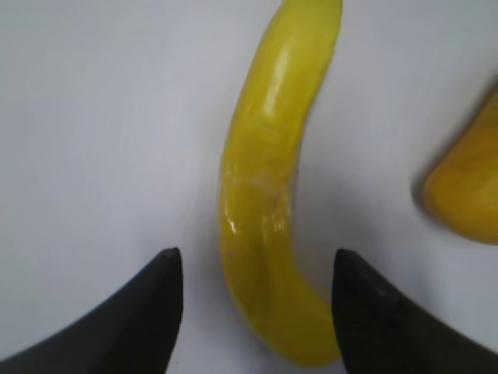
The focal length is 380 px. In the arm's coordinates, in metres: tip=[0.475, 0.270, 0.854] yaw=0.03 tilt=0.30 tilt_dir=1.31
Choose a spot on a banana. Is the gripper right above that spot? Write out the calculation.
Banana: at (268, 195)
Going straight down, the gripper lands at: (246, 241)
Error right in the image ≈ 0.010 m
Error up in the image ≈ 0.019 m
Image right, in the arm's axes = (cos(yaw), sin(yaw)) = (cos(0.03), sin(0.03)) = (1.000, 0.030)
Image up, in the arm's axes = (-sin(yaw), cos(yaw)) = (-0.030, 1.000)
Move = error right × image right + error up × image up = 0.010 × (1.000, 0.030) + 0.019 × (-0.030, 1.000) = (0.009, 0.019) m
New position = tip + move = (0.475, 0.270) + (0.009, 0.019) = (0.484, 0.289) m
Length of the move = √(0.009² + 0.019²) = 0.021 m
Lined up (within 0.02 m)? 0.021 ≥ 0.02, so no
